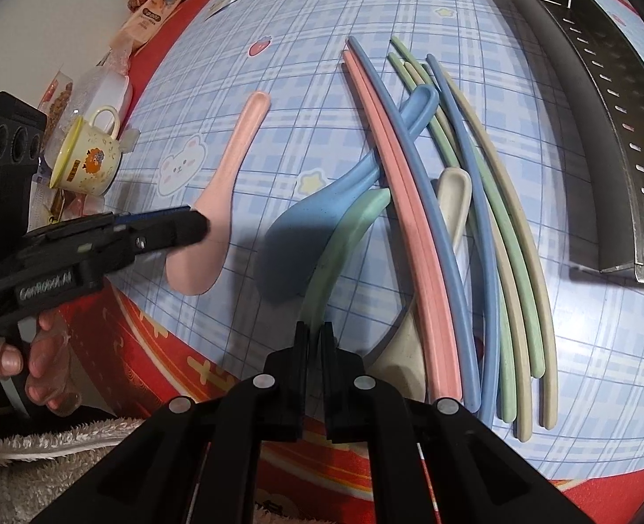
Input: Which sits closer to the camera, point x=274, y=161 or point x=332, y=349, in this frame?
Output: Point x=332, y=349
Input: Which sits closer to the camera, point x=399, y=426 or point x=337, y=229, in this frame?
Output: Point x=399, y=426
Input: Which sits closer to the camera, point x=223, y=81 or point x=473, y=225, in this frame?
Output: Point x=473, y=225
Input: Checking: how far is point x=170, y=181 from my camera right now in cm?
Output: 20.6 cm
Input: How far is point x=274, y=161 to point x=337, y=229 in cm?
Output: 7.4 cm
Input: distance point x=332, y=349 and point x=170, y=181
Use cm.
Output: 20.3 cm
